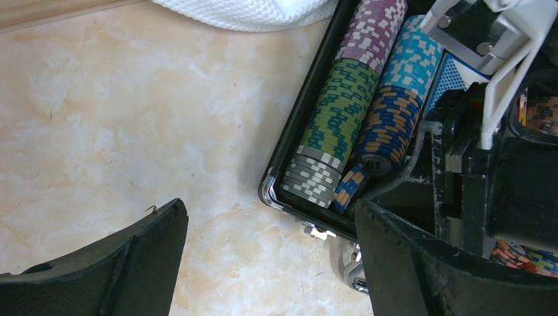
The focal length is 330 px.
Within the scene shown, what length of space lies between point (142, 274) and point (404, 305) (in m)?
0.078

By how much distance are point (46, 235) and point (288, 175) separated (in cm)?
17.8

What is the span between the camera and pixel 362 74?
0.244m

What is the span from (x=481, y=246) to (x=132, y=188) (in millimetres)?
227

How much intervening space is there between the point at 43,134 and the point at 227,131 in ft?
0.436

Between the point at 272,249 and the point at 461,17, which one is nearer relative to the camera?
the point at 461,17

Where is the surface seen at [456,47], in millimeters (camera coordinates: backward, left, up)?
(-146, -78, 49)

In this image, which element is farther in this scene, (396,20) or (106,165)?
(396,20)

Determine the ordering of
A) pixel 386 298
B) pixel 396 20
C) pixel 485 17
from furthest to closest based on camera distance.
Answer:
pixel 396 20 > pixel 485 17 > pixel 386 298

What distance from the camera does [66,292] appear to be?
6.0 cm

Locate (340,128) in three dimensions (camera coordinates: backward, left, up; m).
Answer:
(-0.236, -0.044, 0.021)

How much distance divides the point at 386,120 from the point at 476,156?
0.107 meters

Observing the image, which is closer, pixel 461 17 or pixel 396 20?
pixel 461 17

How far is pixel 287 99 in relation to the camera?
27.9cm

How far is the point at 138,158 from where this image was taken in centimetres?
24.4

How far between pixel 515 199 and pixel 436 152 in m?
0.042

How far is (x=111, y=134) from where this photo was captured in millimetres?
241

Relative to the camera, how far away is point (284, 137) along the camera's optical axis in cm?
24.6

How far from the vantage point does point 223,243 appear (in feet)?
0.838

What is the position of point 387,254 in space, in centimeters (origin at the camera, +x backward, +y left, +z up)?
(-10.8, -3.6, -3.2)

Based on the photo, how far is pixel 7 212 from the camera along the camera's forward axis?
0.219 m

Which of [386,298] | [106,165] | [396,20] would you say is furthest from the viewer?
[396,20]

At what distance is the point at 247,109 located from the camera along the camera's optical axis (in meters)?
0.269
